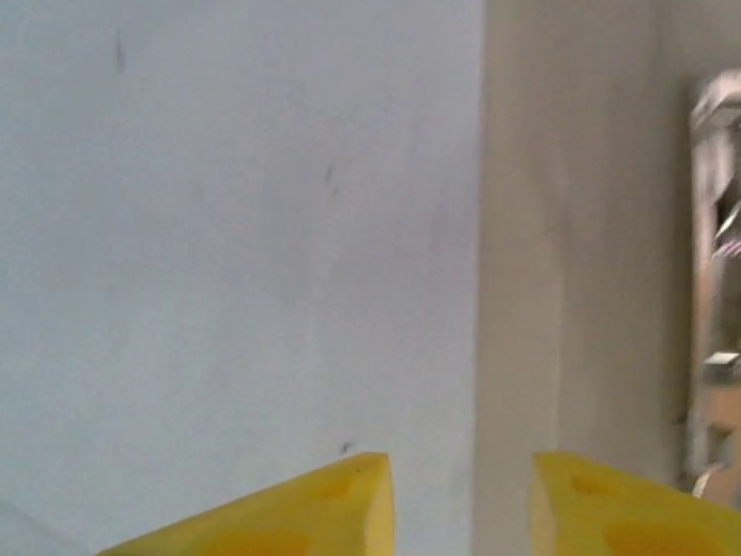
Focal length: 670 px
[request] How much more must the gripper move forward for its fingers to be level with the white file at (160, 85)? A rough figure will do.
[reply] 0.06 m forward.
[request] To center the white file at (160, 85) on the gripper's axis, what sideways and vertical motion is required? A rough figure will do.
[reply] 0.06 m left; 0.04 m up.
